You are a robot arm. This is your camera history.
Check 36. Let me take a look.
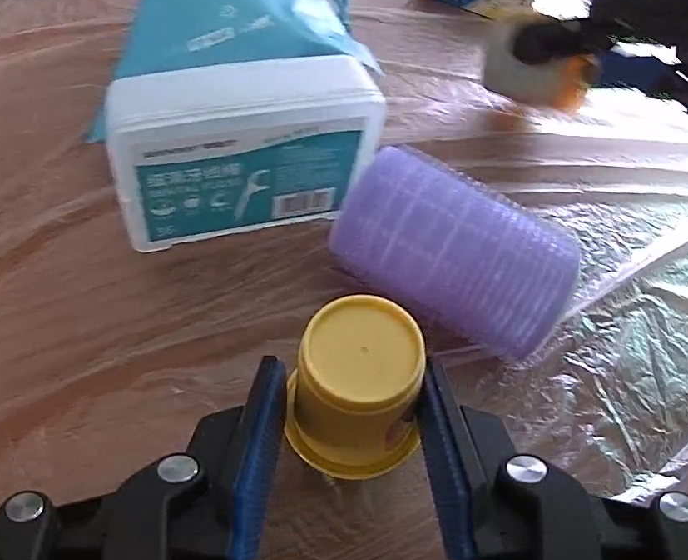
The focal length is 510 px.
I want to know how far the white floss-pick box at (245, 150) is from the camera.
13.5 cm.
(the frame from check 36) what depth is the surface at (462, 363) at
15.4 cm.
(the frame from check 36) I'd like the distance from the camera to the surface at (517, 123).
22.8 cm.
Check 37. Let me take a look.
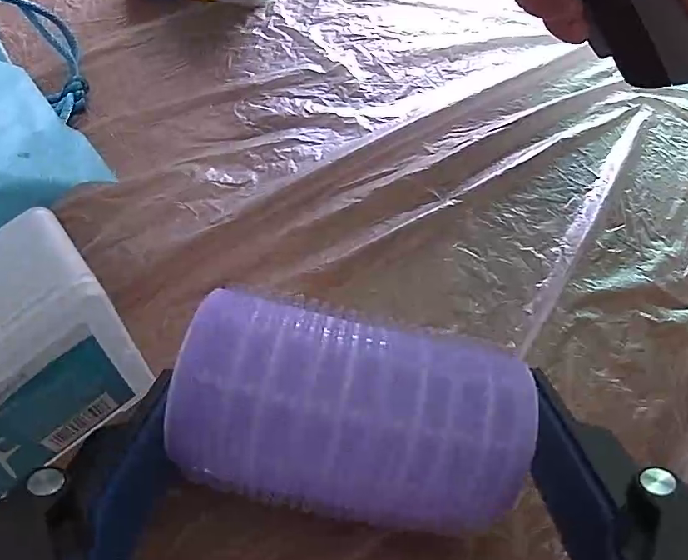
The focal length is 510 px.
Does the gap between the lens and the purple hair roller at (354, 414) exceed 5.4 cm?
Yes.
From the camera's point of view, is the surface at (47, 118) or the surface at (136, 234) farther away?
The surface at (136, 234).
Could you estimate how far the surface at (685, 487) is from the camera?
6.6 cm.
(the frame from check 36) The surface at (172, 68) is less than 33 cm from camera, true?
Yes.
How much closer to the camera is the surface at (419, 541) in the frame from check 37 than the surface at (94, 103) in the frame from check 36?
7.9 cm.
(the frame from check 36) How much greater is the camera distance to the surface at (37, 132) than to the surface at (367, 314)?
7.1 cm.
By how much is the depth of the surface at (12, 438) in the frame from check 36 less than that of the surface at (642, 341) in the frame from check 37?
3.2 cm.
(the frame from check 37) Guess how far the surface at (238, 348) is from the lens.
8.9 cm.
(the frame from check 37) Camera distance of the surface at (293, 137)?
16.8 cm.
